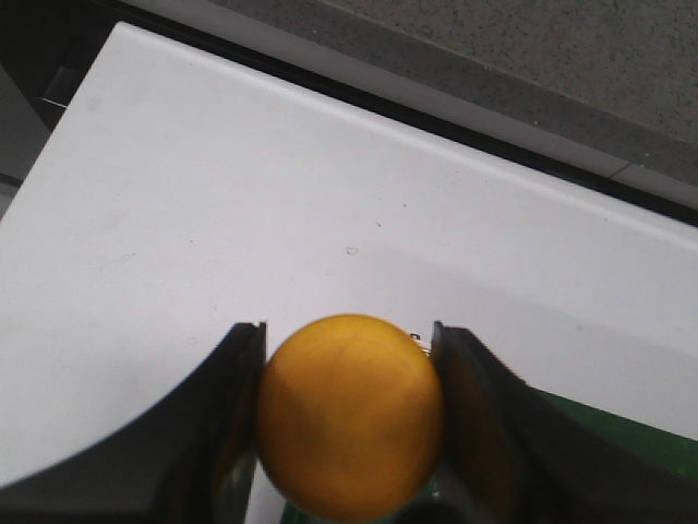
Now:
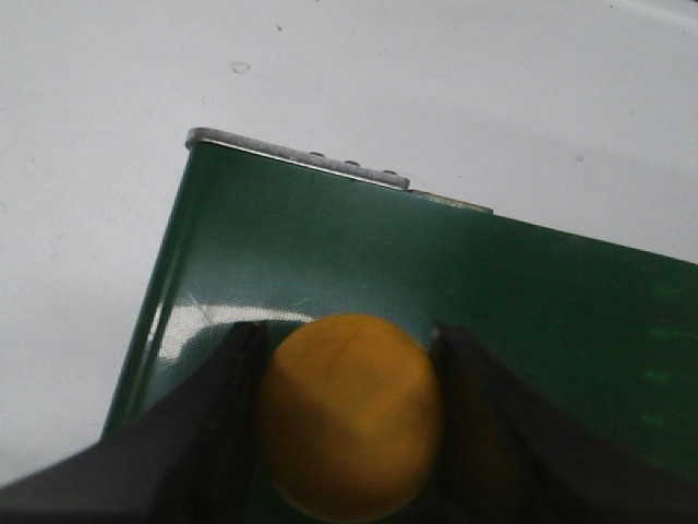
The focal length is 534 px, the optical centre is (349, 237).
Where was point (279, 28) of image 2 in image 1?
[379, 225]
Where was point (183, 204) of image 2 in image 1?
hidden
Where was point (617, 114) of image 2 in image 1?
[607, 298]
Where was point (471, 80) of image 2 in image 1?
[506, 267]
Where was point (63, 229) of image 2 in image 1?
hidden
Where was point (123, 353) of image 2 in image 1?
hidden
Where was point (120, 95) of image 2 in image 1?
[273, 267]
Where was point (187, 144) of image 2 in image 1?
hidden
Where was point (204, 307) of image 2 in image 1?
hidden
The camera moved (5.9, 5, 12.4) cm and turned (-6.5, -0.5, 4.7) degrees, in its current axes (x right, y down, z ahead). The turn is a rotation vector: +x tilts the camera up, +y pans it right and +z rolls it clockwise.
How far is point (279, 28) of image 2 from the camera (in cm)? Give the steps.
Match in image 1: (379, 225)
Lens distortion: small
Without the rotation = (379, 225) rotated by (6.5, 0.5, -4.7) degrees = (380, 161)
Parallax in y = 161 - 28 = 133 px
Pixels from centre = 161 - 237 = -76 px
Depth = (focal length * move down - pixels from centre * move ahead) / parallax = (534 * 5 - (-76) * 12.4) / 133 = (2670 - (-942.4)) / 133 = 3612.4 / 133 = 27.2 cm
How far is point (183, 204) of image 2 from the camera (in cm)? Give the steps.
Match in image 1: hidden, so can't triangulate
Estimated depth ≈ 18.6 cm
